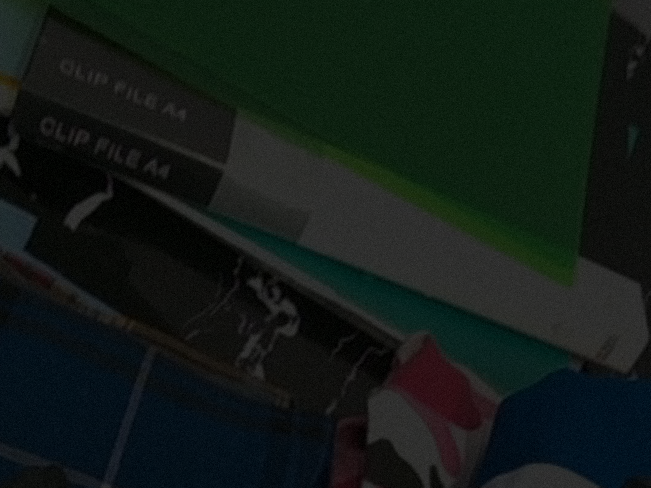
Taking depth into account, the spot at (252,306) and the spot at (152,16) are 128 millimeters apart.
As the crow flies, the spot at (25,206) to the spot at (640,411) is 252 millimeters.
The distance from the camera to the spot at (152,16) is 418 millimeters.
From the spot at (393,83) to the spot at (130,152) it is 139 millimeters.
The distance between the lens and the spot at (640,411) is 321 millimeters.
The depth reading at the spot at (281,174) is 412 millimeters.
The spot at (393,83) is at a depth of 466 millimeters.
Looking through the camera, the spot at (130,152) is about 391 millimeters away.
